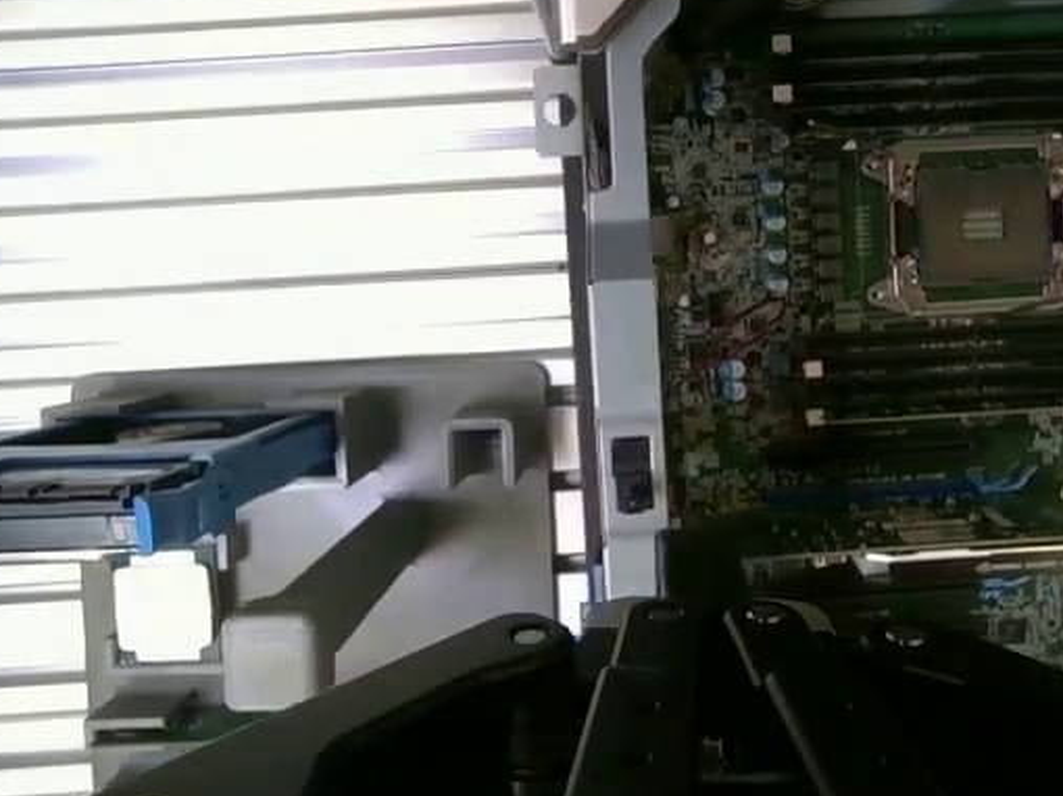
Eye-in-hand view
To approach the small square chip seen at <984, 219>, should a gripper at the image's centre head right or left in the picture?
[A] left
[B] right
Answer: [B] right
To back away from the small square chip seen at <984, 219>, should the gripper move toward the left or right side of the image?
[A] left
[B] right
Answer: [A] left
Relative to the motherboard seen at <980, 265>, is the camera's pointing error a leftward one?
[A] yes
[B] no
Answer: [A] yes
